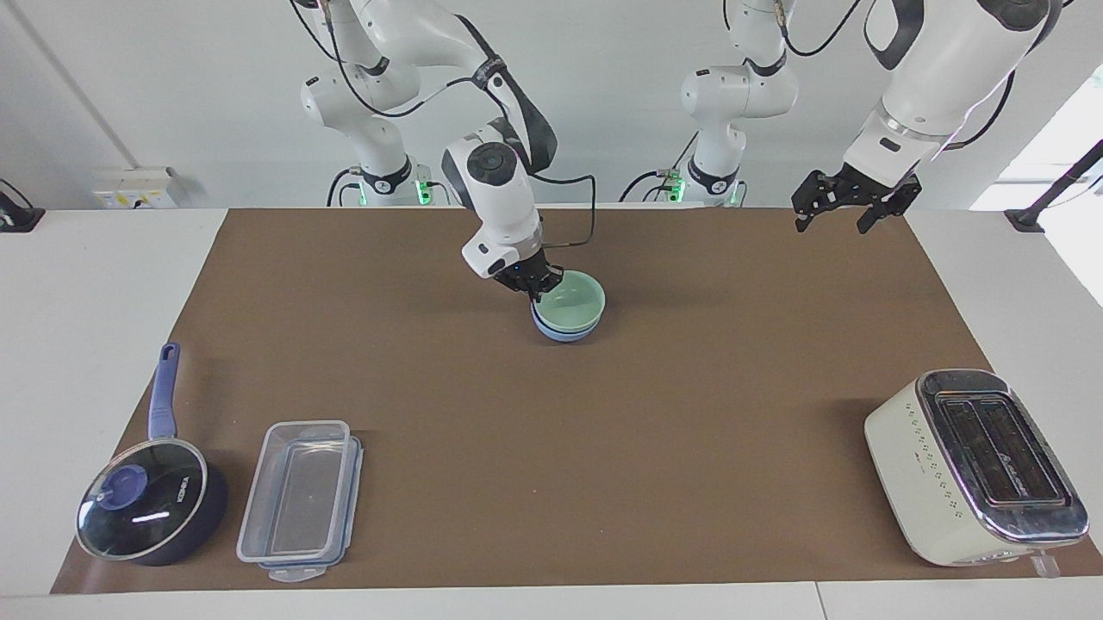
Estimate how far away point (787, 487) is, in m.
0.875
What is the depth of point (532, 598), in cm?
77.3
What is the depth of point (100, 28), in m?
1.463
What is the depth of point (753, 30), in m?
1.015
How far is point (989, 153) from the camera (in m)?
1.953
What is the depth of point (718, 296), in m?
1.104
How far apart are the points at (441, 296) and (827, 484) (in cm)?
78.6
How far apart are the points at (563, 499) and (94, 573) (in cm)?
70.2
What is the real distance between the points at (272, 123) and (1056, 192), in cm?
215.2
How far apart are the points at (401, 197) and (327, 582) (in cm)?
87.6
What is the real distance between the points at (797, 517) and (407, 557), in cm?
61.7
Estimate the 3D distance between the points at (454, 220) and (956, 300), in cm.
110.2
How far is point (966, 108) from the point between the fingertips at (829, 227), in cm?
24.4
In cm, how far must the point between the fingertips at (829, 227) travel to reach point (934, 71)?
27.5
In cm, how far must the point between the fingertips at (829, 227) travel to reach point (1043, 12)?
33.5
